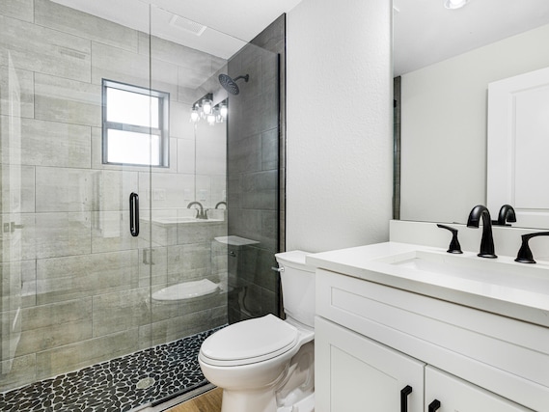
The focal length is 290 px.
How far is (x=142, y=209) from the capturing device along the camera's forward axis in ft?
6.44

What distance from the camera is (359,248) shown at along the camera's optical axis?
1.22 m

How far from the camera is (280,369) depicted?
1344 millimetres

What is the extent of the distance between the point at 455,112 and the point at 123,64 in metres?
1.97

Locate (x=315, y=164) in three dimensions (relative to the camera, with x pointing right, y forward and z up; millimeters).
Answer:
(260, 1816, 257)

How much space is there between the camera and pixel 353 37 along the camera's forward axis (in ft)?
5.15

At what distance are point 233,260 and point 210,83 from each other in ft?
4.09

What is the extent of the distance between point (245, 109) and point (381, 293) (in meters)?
1.66

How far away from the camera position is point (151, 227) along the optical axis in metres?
1.97

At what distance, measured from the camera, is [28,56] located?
172cm

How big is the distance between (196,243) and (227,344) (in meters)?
0.88

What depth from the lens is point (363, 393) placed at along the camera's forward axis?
88 cm

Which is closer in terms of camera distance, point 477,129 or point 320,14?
point 477,129

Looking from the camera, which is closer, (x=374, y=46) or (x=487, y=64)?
(x=487, y=64)

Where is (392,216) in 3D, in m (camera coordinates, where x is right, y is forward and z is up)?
(0.58, 1.42, -0.05)

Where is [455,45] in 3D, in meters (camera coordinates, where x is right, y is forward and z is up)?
(0.76, 1.21, 0.67)

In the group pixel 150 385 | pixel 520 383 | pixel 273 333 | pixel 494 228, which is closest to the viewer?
pixel 520 383

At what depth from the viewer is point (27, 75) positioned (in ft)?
5.67

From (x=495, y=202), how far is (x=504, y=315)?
2.10 feet

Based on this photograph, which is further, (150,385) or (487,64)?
(150,385)

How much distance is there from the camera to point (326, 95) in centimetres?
173

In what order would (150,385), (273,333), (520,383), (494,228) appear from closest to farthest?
1. (520,383)
2. (494,228)
3. (273,333)
4. (150,385)

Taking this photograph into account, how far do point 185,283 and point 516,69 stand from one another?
208 centimetres
